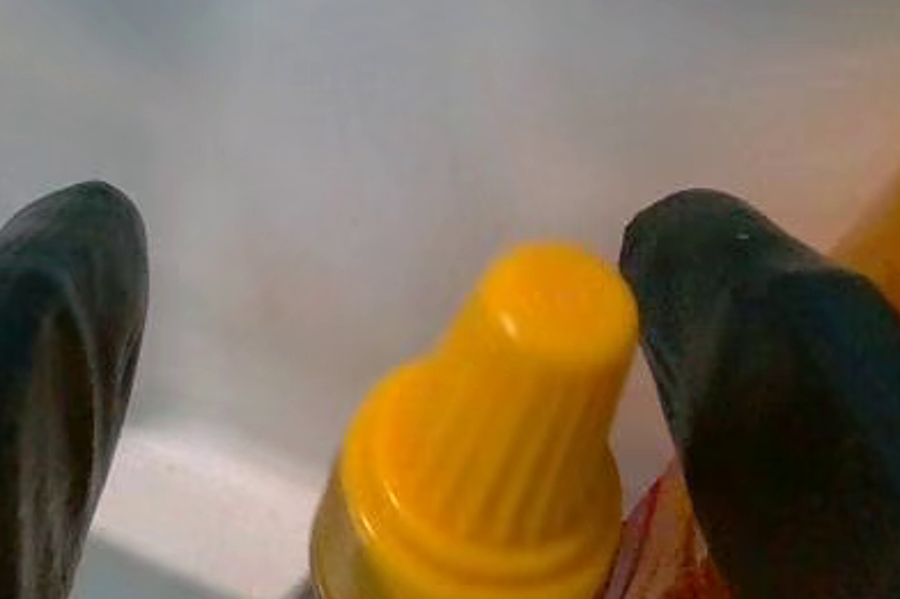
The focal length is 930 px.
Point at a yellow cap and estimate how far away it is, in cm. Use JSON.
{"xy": [476, 460], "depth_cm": 7.6}
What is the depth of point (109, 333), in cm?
8.2
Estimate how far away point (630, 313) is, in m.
0.078
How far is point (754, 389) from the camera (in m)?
0.072
